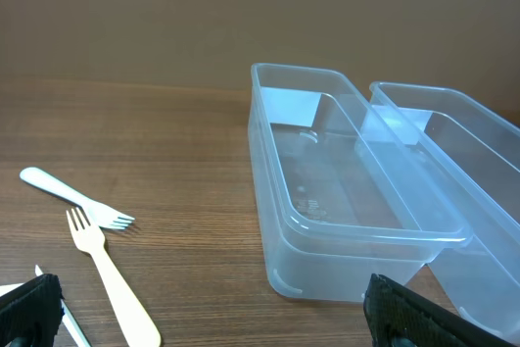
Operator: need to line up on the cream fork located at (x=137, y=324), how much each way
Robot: 0.058 m to the left, then 0.134 m down.
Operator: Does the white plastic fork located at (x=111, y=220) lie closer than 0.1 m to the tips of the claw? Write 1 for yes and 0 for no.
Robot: 0
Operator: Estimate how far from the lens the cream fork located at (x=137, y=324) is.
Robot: 0.240 m.
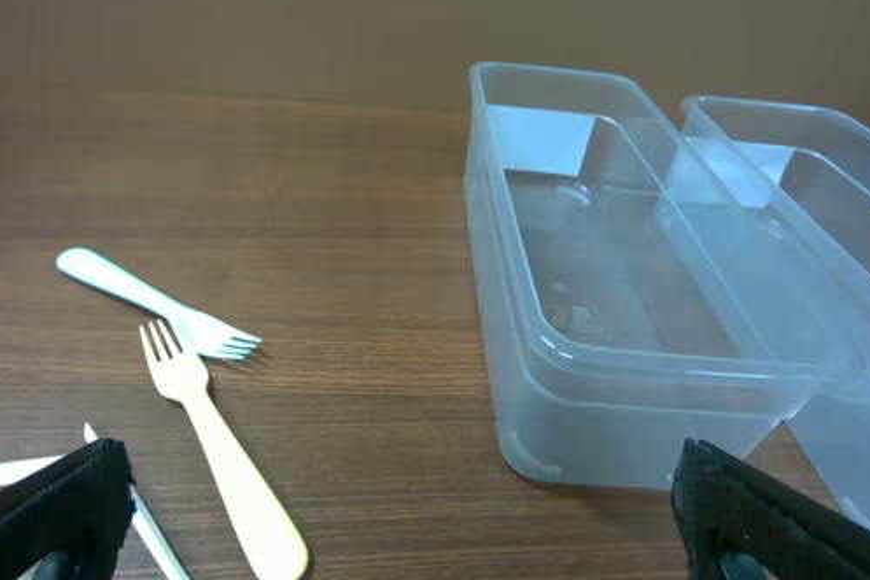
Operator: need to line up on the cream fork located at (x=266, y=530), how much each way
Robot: 0.058 m to the left, then 0.134 m down.
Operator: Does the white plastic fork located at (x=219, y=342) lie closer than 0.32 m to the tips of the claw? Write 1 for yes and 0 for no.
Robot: 1
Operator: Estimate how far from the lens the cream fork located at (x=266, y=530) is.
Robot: 0.240 m.
